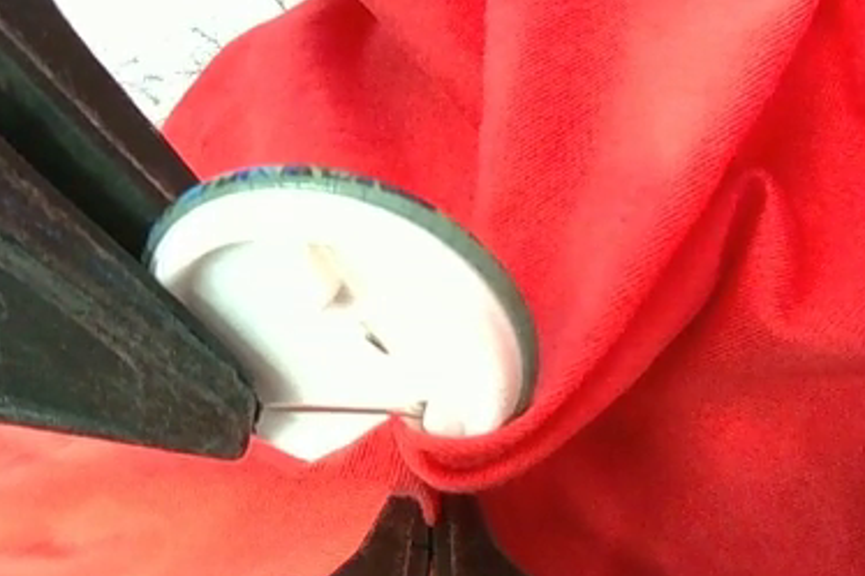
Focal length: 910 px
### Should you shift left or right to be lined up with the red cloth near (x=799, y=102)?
right

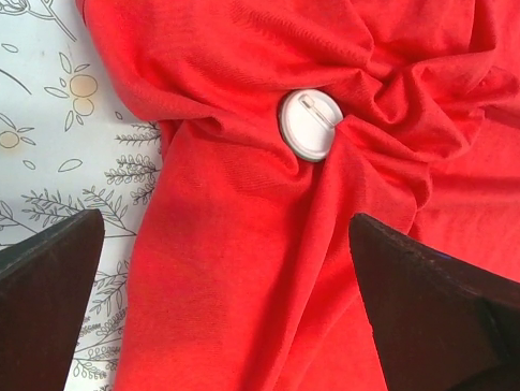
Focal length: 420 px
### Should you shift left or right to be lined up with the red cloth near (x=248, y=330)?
right

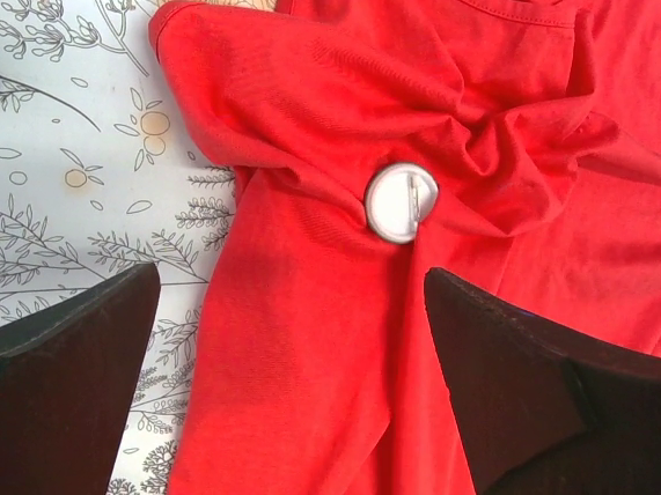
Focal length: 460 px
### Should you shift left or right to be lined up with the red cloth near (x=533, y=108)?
right

